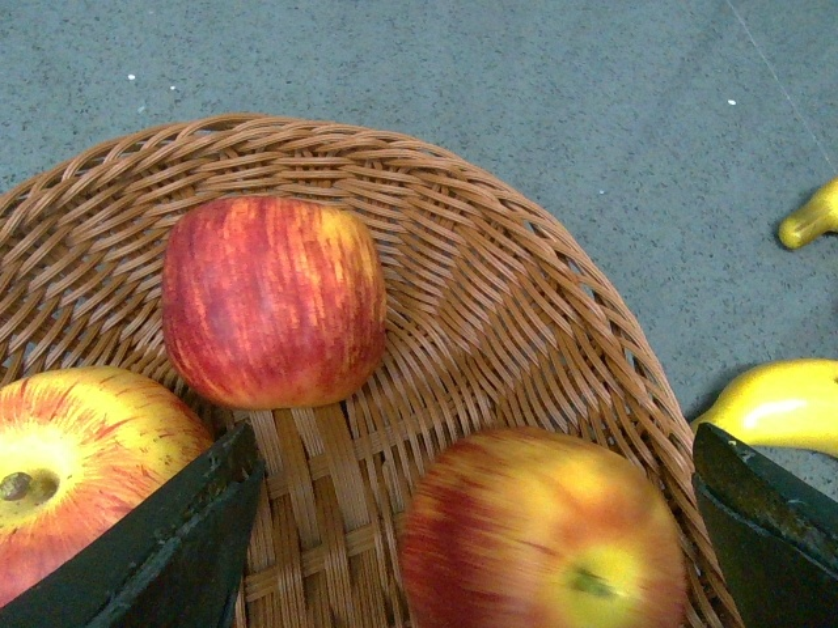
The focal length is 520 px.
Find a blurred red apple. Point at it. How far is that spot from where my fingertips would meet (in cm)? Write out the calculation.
Where the fingertips would meet: pixel (464, 432), depth ≈ 10.2 cm
Blurred red apple: pixel (542, 537), depth ≈ 11.8 cm
Ahead = object depth - fingertip depth = 11.8 - 10.2 = 1.6 cm
Right of the fingertips ≈ 1.9 cm
Down from the fingertips ≈ 2.7 cm
Straight-line distance = √(ahead² + right² + down²) = √(1.6² + 1.9² + 2.7²) = 3.7 cm
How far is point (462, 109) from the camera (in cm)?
30.4
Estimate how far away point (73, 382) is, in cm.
13.7
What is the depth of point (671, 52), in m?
0.357
